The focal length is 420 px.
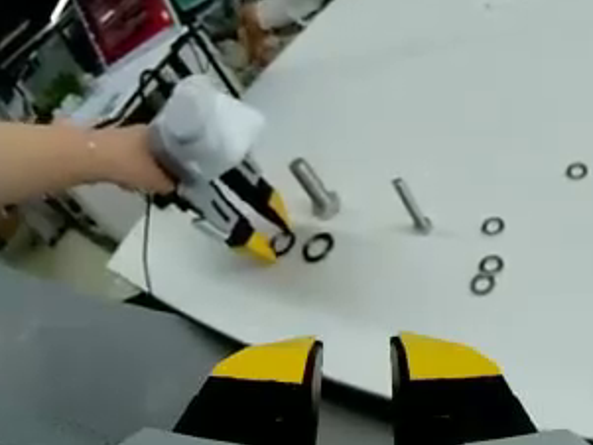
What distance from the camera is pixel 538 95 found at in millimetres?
373

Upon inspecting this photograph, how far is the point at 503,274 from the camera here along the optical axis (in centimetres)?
28.1

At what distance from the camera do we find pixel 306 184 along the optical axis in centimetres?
41.9

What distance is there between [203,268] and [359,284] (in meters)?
0.220

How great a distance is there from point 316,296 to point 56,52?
17.261 ft

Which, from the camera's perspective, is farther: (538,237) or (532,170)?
(532,170)

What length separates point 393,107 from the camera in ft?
1.670

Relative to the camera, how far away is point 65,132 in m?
0.300

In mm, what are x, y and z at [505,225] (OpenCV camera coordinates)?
(166, 7, 306)

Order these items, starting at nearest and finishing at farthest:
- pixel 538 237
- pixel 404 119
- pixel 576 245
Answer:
1. pixel 576 245
2. pixel 538 237
3. pixel 404 119

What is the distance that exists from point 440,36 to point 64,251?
3.633 metres

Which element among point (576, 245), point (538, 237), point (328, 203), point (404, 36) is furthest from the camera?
point (404, 36)

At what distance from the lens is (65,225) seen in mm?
3697

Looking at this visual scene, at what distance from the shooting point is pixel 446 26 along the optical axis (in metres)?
0.586

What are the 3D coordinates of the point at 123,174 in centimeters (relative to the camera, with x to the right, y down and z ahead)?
(-14.7, -3.6, 33.0)

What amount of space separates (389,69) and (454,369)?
1.862 feet

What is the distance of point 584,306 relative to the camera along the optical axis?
0.226 meters

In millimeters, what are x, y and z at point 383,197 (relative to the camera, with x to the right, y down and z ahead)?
(86, -24, 410)

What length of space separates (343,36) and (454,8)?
249 mm

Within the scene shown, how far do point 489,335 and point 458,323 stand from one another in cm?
2.6

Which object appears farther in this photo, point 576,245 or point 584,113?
point 584,113

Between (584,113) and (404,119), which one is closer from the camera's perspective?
(584,113)

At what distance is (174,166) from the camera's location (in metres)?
0.330
